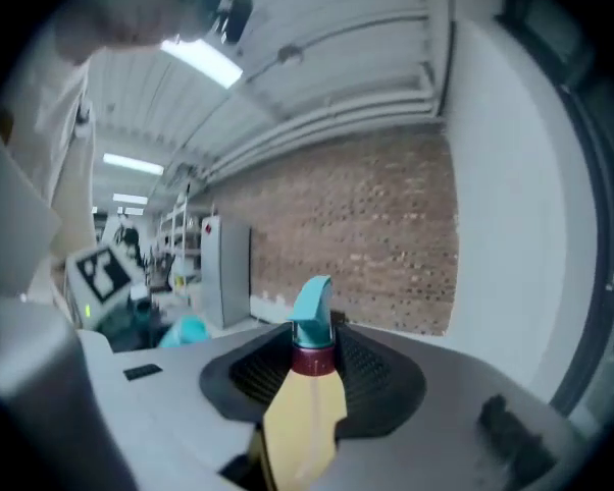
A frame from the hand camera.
How much distance lies between the surface at 231,189 and the surface at 455,207, point to point?
=> approx 11.3 feet
From the camera, how far is the surface at 307,263?
=> Somewhere near 6.2 feet.
How far do you reckon the surface at 439,240 is from the surface at 324,232?
=> About 3.9 feet, straight-line.
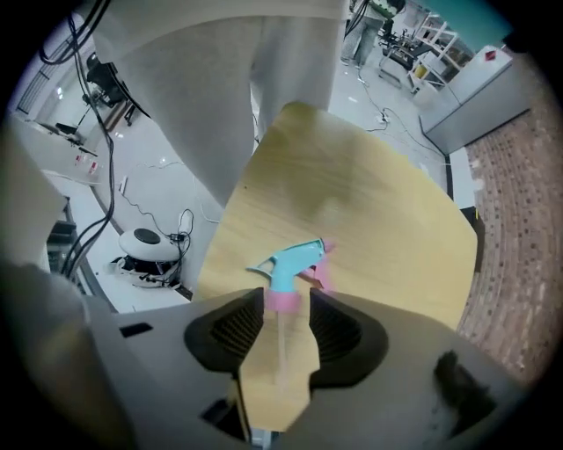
How much distance lies between the surface at 303,114 and the surface at 277,188, point to point?
=> approx 0.4 feet
From the camera, how far is the surface at 303,114?
=> Somewhere near 0.5 feet.
How far do you reckon the surface at 334,210 is from the surface at 371,170?
=> About 0.3 feet, straight-line.
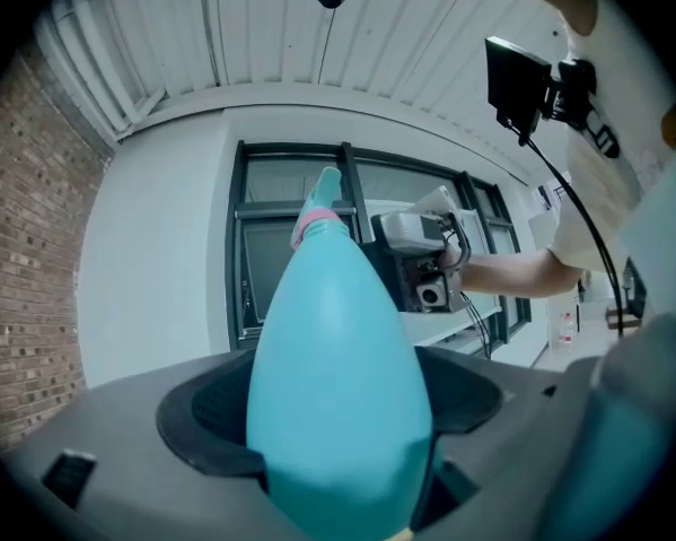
How much distance lies between the surface at 244,118 and the surface at 226,241, point to point?
=> approx 3.3 feet
From the camera, how far is the surface at 445,278?
=> Somewhere near 0.6 feet.
How far do you reckon the surface at 486,192 is from the surface at 445,278?
=> About 10.8 feet, straight-line.
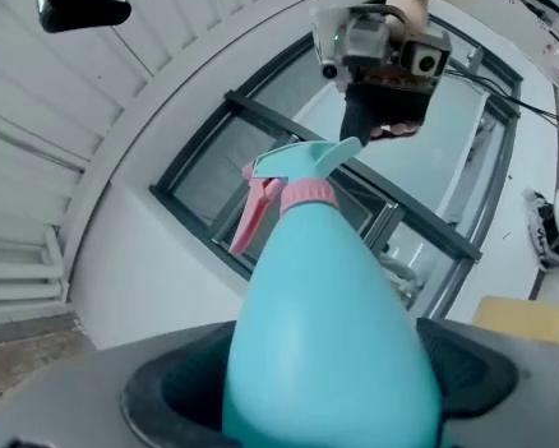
How much distance lies between the surface at 360,198 and the surface at 343,195, point to point?
=> approx 0.4 feet
From the camera, how far is the surface at 157,249?
=> Somewhere near 3.3 feet.
How far do you reckon the surface at 317,91 is from the surface at 480,183?
=> About 5.7 feet, straight-line.
